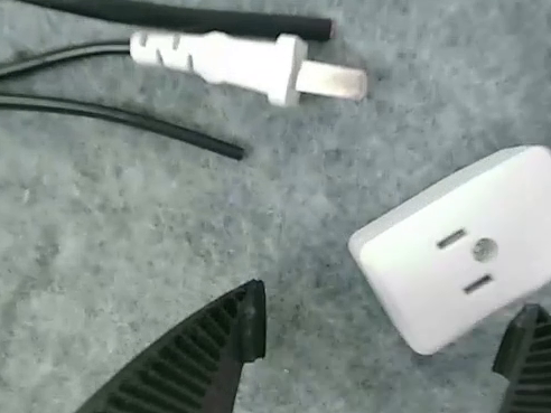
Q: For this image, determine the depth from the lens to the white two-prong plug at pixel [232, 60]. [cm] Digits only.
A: 10.7
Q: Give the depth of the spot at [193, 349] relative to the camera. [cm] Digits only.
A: 10.0
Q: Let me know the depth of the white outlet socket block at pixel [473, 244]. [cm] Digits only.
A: 10.8
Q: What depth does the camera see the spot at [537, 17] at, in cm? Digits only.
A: 12.5
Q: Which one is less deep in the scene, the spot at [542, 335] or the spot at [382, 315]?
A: spot at [542, 335]
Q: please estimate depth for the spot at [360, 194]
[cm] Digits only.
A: 12.7
